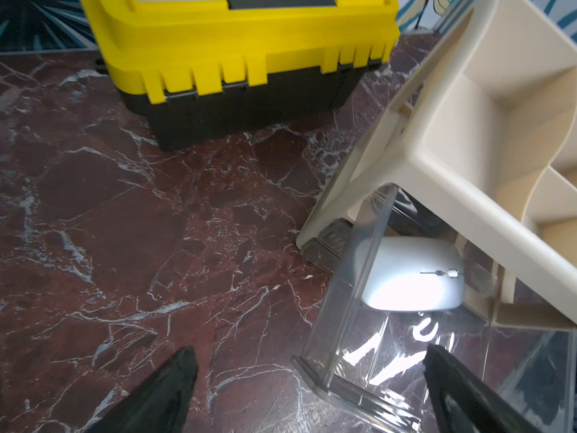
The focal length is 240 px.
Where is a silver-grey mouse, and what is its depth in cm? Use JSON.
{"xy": [416, 276], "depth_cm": 19.4}
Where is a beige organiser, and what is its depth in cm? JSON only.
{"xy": [522, 147], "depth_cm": 19.8}
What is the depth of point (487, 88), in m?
0.23
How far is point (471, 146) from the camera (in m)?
0.20
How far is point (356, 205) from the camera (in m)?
0.21
